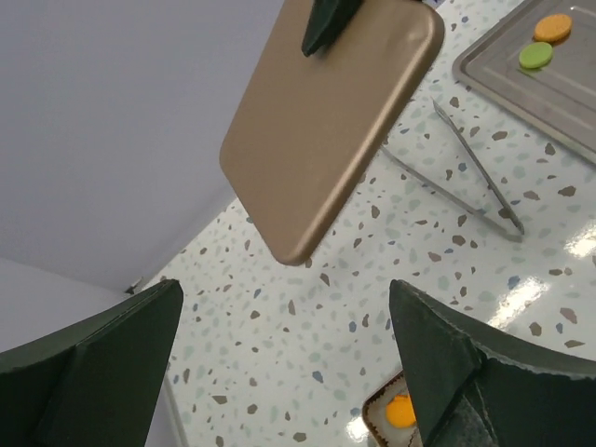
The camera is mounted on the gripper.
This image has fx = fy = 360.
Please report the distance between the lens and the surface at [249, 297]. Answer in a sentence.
That's 64.9 cm.
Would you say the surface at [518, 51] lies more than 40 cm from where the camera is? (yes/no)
Yes
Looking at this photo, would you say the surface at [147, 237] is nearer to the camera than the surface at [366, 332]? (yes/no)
No
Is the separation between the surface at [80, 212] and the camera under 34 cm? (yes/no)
No
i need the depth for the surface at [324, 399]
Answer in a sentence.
Its depth is about 51.4 cm.
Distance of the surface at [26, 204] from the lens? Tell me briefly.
About 59.5 cm from the camera.
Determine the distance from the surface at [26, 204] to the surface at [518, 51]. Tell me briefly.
Roughly 84.6 cm in a straight line.
